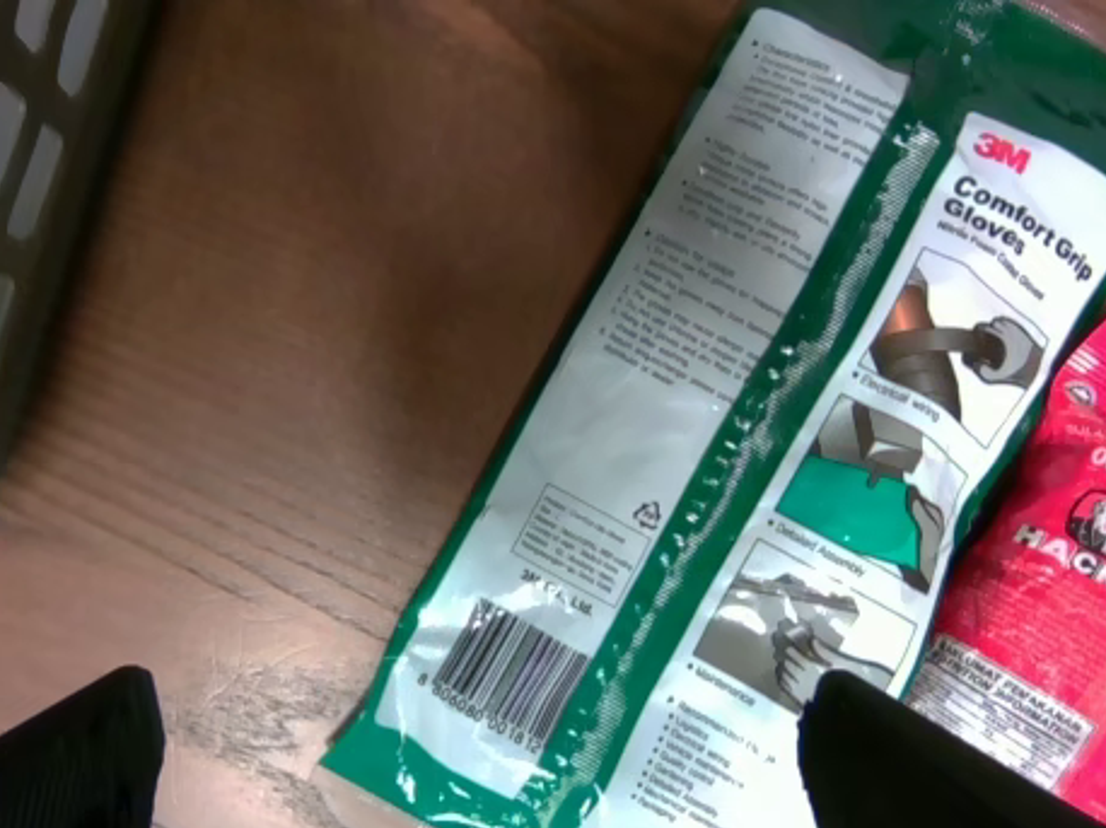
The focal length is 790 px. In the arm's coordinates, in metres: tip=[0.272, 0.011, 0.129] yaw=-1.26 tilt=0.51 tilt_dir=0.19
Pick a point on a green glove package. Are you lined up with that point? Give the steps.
Green glove package: pixel (918, 177)
Going straight down, the gripper lands at: (441, 573)
Offset right in the picture ≈ 0.136 m
Offset up in the picture ≈ 0.116 m
Picture right, in the arm's axes = (cos(yaw), sin(yaw)) = (cos(-1.26), sin(-1.26)) = (0.306, -0.952)
Picture up, in the arm's axes = (-sin(yaw), cos(yaw)) = (0.952, 0.306)
Move = offset right × picture right + offset up × picture up = 0.136 × (0.306, -0.952) + 0.116 × (0.952, 0.306) = (0.152, -0.094) m
Goal = tip + move = (0.272, 0.011) + (0.152, -0.094) = (0.424, -0.083) m
Distance to move = √(0.152² + (-0.094)²) = 0.179 m
Lined up (within 0.02 m)? 0.179 ≥ 0.02, so no
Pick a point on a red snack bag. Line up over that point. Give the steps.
Red snack bag: pixel (1080, 677)
Going straight down, the gripper lands at: (441, 573)
Offset right in the picture ≈ 0.172 m
Offset up in the picture ≈ -0.025 m
Picture right, in the arm's axes = (cos(yaw), sin(yaw)) = (cos(-1.26), sin(-1.26)) = (0.306, -0.952)
Picture up, in the arm's axes = (-sin(yaw), cos(yaw)) = (0.952, 0.306)
Move = offset right × picture right + offset up × picture up = 0.172 × (0.306, -0.952) + (-0.025) × (0.952, 0.306) = (0.029, -0.171) m
Goal = tip + move = (0.272, 0.011) + (0.029, -0.171) = (0.301, -0.160) m
Distance to move = √(0.029² + (-0.171)²) = 0.173 m
Lined up before moving (within 0.02 m)? 0.173 ≥ 0.02, so no
